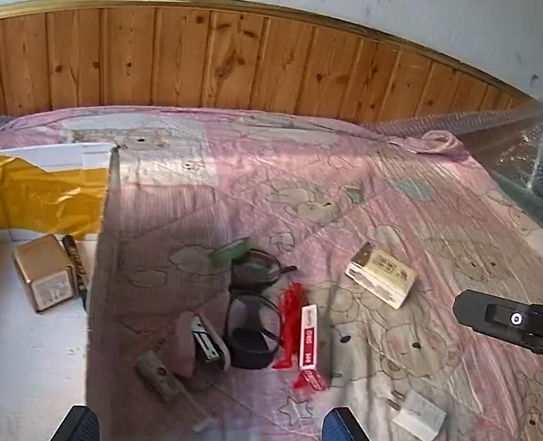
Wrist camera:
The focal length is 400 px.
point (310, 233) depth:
50.3 centimeters
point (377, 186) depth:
65.1 centimeters
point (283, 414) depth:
29.4 centimeters
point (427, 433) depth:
29.4 centimeters
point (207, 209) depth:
49.6 centimeters
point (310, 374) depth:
30.5 centimeters
